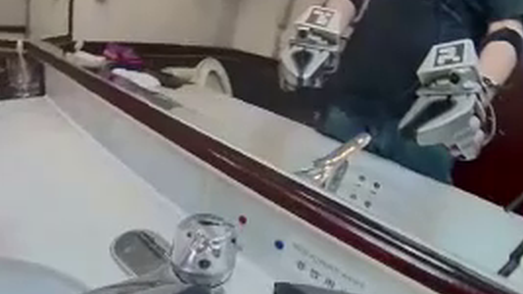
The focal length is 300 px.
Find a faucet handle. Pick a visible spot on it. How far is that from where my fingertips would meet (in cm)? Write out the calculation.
Where the fingertips would meet: pixel (227, 270), depth ≈ 10.7 cm
Faucet handle: pixel (200, 257), depth ≈ 21.9 cm
Ahead = object depth - fingertip depth = 21.9 - 10.7 = 11.2 cm
Right of the fingertips ≈ -2.8 cm
Down from the fingertips ≈ 4.6 cm
Distance = sqrt(ahead^2 + right^2 + down^2) = sqrt(11.2^2 + (-2.8)^2 + 4.6^2) = 12.4 cm
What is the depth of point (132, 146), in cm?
46.9
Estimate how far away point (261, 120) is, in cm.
91.2
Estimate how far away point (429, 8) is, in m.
0.625
